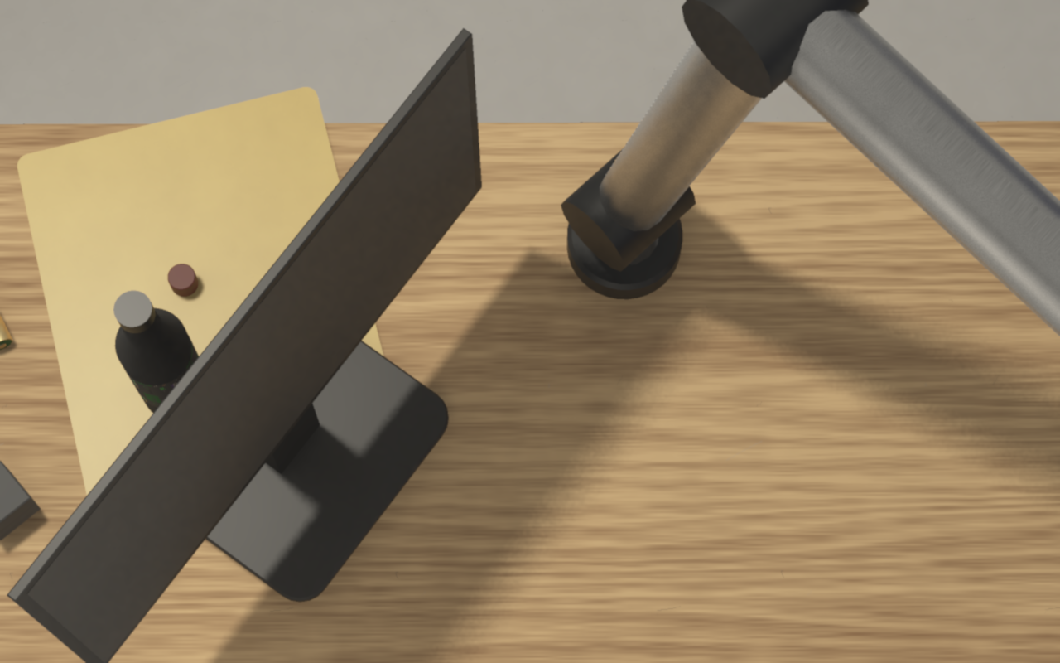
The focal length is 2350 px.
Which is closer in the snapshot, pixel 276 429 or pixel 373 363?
pixel 276 429

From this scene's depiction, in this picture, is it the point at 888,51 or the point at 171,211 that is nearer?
the point at 888,51

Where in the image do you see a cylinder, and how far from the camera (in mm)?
[183, 280], 2069 mm

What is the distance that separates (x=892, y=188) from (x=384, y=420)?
50.3 centimetres

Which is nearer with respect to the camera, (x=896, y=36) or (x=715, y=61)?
(x=715, y=61)

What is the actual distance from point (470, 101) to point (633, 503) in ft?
1.40

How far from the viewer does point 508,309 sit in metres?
2.08

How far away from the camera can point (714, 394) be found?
6.762 ft

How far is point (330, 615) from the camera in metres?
2.00

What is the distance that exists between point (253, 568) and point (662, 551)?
351mm

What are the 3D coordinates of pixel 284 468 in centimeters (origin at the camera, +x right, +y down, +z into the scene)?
(-21.2, 11.8, 202.6)

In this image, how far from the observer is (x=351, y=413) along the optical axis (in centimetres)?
204.4

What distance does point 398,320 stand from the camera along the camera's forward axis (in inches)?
81.96

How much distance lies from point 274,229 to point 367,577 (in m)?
0.33

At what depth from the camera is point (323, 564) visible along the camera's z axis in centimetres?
200.6

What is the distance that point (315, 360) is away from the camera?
1856 millimetres

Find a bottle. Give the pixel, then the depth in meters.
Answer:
(151, 346), 1.889 meters

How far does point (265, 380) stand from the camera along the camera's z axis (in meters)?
1.77

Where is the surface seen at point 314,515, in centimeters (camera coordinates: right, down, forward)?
(-18.5, 15.8, 201.8)
